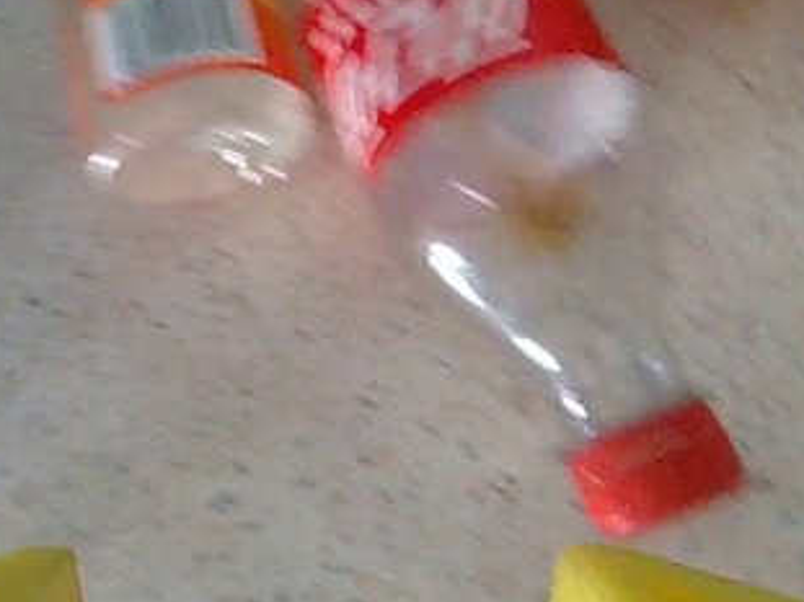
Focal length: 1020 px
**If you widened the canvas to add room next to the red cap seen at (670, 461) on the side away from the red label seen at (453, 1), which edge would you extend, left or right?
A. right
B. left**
A. right

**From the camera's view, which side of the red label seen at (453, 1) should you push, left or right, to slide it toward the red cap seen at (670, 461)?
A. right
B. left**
B. left

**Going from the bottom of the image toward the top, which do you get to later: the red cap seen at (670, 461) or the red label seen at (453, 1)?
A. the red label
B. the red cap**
A. the red label

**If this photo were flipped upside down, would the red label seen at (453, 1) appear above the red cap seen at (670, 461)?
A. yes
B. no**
B. no

